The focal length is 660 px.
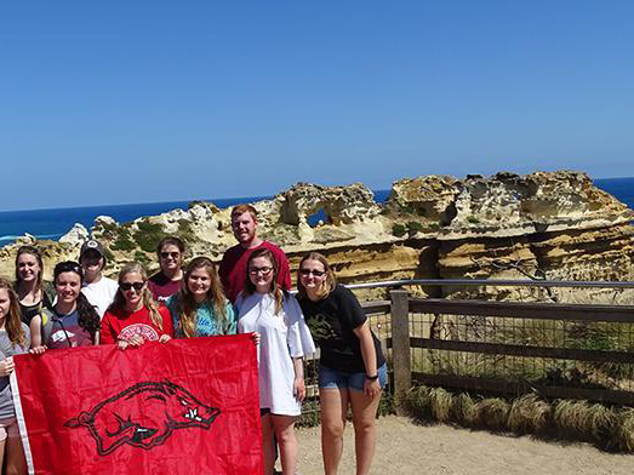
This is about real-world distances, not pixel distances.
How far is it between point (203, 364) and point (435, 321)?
381cm

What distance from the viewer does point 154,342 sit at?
4.37 metres

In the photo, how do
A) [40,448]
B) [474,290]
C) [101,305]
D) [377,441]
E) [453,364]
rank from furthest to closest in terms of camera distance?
1. [474,290]
2. [453,364]
3. [377,441]
4. [101,305]
5. [40,448]

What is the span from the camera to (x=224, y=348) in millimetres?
4544

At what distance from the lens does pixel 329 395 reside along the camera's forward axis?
15.6ft

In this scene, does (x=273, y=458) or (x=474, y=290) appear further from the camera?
(x=474, y=290)

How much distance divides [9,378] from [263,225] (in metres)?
14.5

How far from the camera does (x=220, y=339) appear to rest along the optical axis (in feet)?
14.8

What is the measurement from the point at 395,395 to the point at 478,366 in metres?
1.05

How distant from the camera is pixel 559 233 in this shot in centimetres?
2060

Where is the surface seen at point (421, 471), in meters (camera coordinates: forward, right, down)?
(5.64, 0.86, 1.96)

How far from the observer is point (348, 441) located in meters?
6.32

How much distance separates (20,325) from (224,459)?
1661 millimetres

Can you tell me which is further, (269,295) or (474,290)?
(474,290)

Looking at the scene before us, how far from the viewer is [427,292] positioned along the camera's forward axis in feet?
63.2

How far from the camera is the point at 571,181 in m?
21.8

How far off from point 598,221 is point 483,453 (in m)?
17.1

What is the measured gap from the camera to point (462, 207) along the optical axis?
2033 centimetres

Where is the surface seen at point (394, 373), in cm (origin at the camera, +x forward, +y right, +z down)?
(692, 79, 141)

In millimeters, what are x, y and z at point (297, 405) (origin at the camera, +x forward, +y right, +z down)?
(4667, -141, 1185)

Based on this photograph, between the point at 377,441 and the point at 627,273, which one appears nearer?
the point at 377,441

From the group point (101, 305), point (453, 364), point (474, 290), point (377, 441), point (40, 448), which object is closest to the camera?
point (40, 448)

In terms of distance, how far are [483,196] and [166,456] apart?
17.6 m
